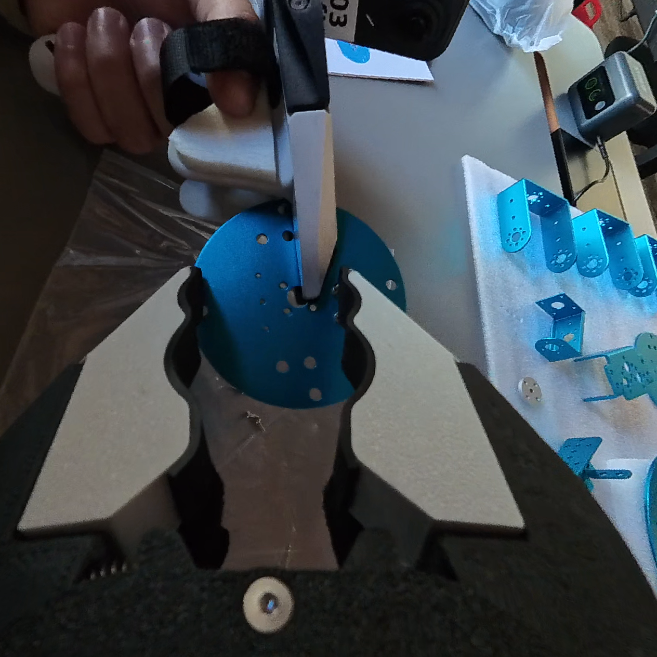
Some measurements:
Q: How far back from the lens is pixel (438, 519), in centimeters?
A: 6.6 cm
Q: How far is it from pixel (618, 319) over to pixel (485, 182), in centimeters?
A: 18.4 cm
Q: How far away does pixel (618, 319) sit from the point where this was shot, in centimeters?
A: 42.9 cm
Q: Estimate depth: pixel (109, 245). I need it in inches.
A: 7.5 in
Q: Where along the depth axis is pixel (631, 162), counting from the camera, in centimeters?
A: 58.8 cm
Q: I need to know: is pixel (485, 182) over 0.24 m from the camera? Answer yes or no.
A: Yes
